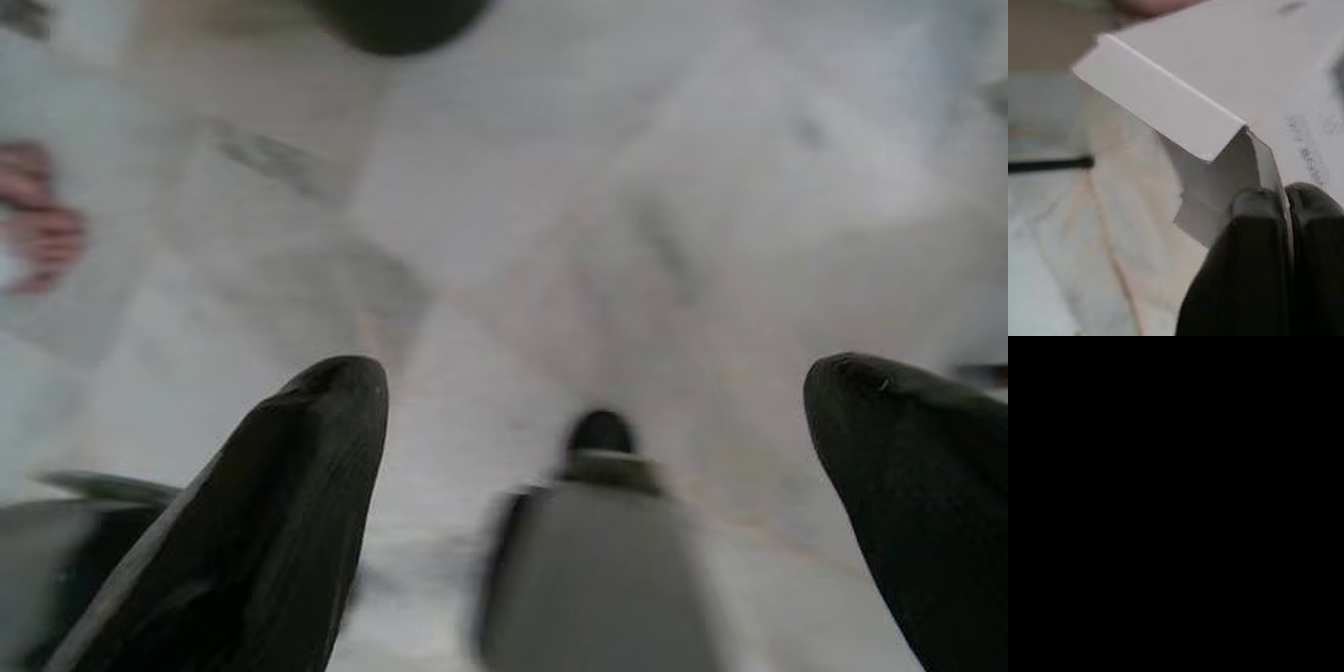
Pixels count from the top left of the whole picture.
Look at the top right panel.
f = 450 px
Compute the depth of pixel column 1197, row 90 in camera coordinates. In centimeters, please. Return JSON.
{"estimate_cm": 12}
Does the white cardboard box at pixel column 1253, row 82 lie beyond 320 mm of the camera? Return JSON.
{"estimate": false}
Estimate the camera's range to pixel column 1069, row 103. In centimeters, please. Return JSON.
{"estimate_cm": 87}
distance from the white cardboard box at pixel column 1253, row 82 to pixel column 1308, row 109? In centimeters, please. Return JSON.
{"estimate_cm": 2}
